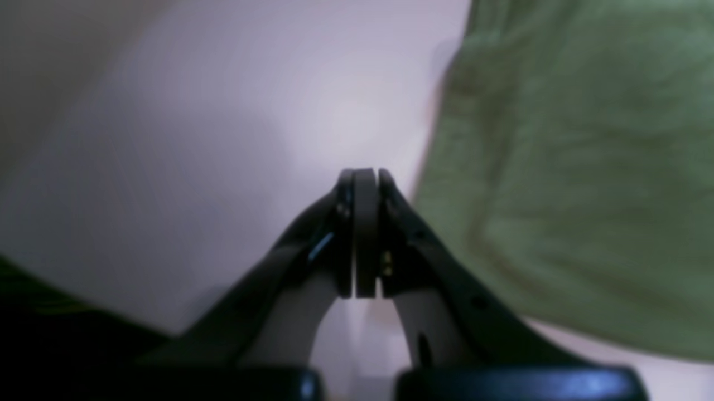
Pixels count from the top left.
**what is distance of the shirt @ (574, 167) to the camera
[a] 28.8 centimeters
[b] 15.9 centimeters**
b

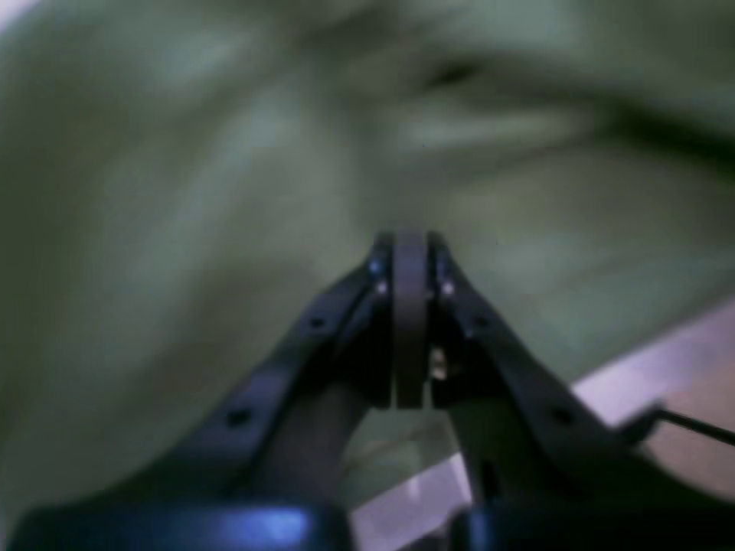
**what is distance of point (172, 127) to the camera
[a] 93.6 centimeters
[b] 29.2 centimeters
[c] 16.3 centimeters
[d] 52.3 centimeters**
c

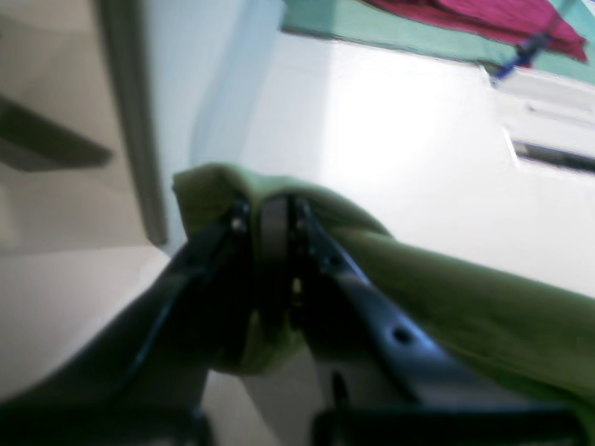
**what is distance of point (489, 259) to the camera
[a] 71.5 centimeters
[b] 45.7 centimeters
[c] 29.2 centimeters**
b

